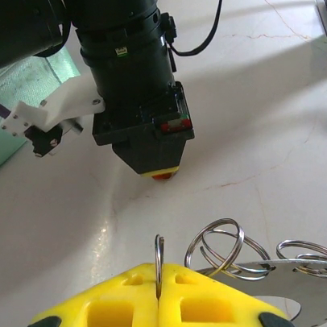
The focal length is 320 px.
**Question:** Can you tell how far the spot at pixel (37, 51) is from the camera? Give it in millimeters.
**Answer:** roughly 172 millimeters

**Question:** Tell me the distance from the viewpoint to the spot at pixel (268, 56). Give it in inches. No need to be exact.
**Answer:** roughly 15 inches

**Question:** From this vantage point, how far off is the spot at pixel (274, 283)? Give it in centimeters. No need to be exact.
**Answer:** roughly 13 centimeters

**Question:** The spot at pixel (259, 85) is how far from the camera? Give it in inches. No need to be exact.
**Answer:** roughly 14 inches

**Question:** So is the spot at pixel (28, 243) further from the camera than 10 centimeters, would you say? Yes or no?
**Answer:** yes

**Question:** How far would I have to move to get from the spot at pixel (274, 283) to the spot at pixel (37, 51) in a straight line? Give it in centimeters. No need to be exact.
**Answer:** roughly 16 centimeters

